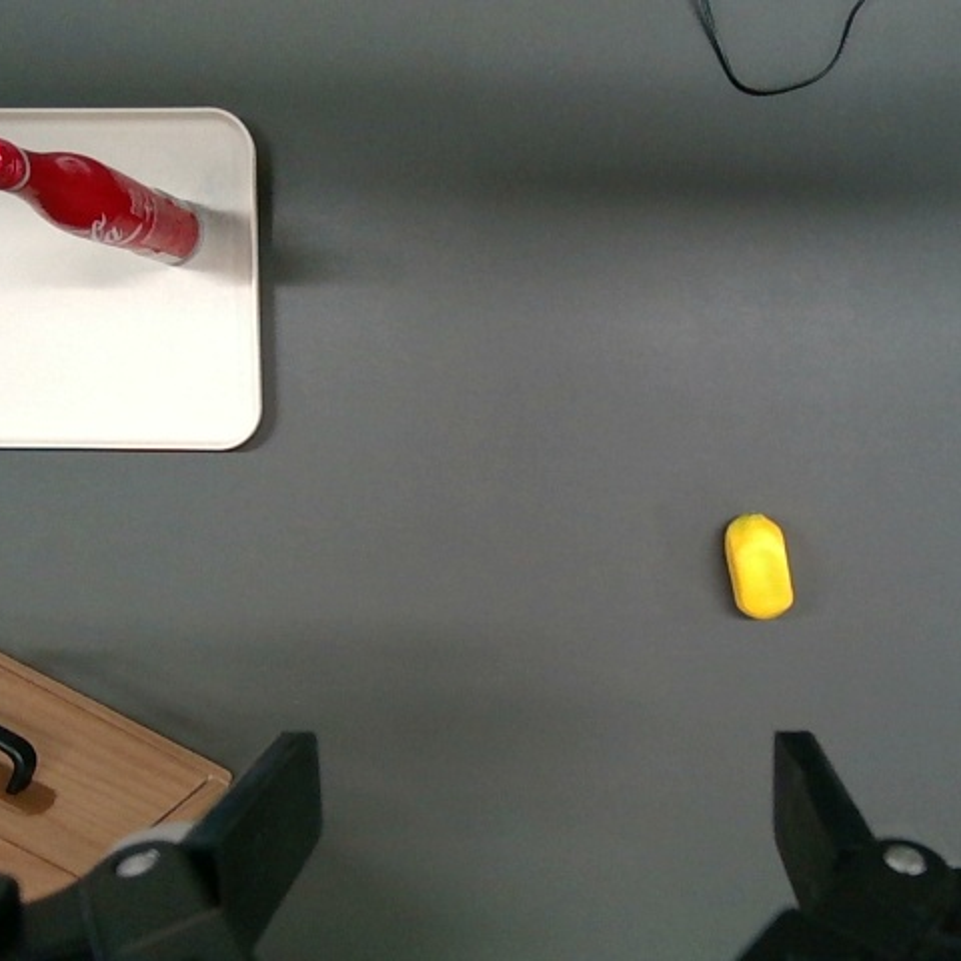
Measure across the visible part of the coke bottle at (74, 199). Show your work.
Real size ≈ 4.9 cm
Edges: (61, 229), (94, 160)
Apparent size = √((94 − 61)² + (229 − 160)²) = 76 px
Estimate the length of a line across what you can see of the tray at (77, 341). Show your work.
Real size ≈ 26.6 cm
Edges: (98, 111), (98, 447)
Apparent size = 447 − 111 = 336 px
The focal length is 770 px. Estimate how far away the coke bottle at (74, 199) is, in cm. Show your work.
Distance from the camera = focal length × real size ÷ apparent size = 770 × 4.9 ÷ 76 = 49.6 cm
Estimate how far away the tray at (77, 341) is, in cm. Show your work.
Distance from the camera = focal length × real size ÷ apparent size = 770 × 26.6 ÷ 336 = 61.0 cm
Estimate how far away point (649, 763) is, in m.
0.635
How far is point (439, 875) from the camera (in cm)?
64.9
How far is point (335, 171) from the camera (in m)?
0.602
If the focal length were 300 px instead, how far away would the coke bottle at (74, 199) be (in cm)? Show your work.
Distance from the camera = focal length × real size ÷ apparent size = 300 × 4.9 ÷ 76 = 19.3 cm
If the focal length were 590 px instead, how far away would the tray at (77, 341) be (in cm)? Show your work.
Distance from the camera = focal length × real size ÷ apparent size = 590 × 26.6 ÷ 336 = 46.7 cm
